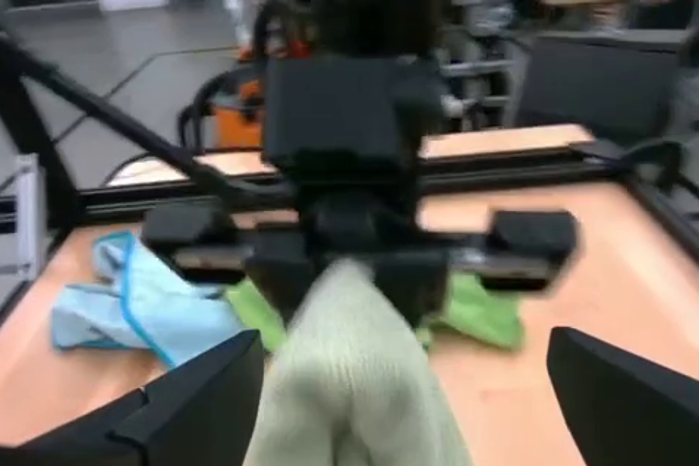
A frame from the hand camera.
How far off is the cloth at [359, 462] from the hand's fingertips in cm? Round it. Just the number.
5
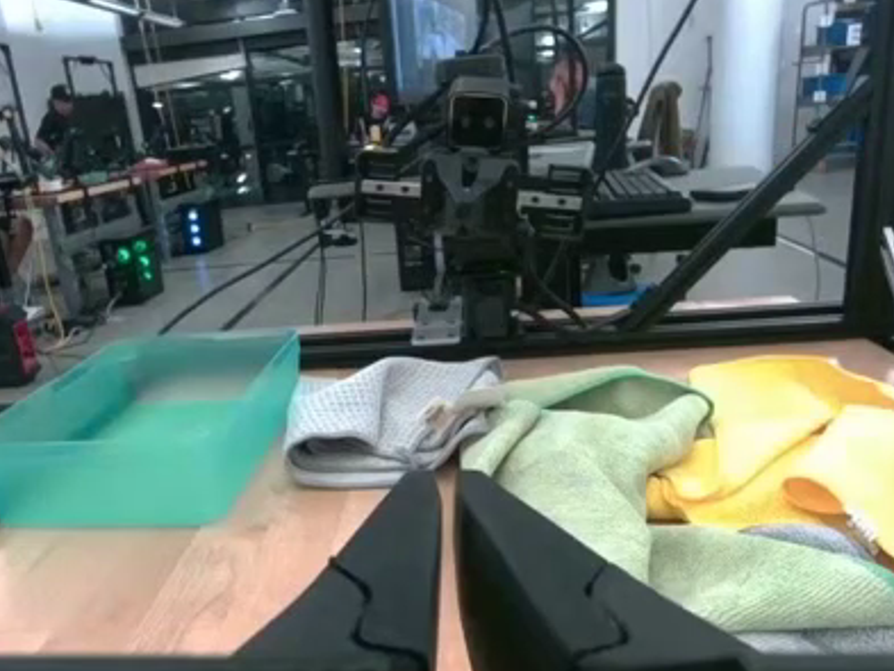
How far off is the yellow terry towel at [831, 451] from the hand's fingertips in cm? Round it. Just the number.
41
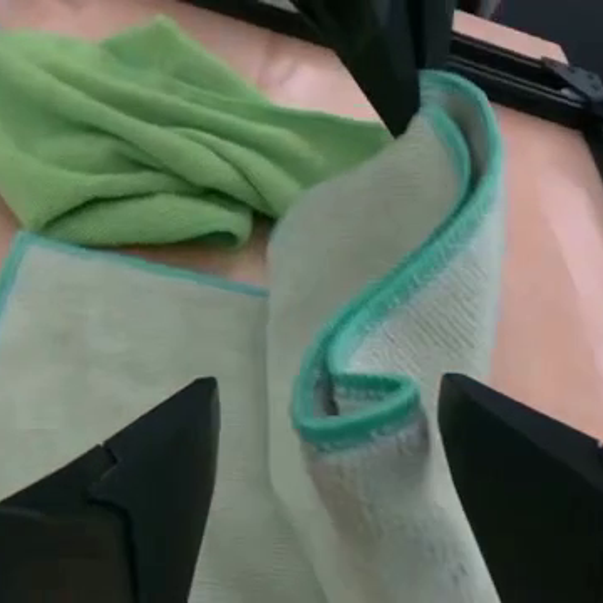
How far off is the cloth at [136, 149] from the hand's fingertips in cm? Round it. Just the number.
22
